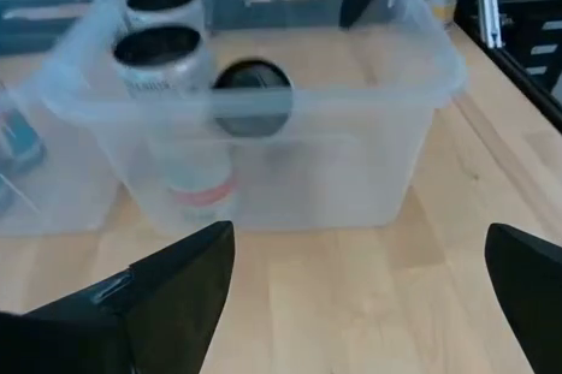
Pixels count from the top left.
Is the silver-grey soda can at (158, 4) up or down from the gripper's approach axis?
You'd move up.
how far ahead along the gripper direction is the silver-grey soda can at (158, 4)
0.226 metres ahead.
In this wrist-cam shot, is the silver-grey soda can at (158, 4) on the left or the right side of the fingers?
Left, that's it.
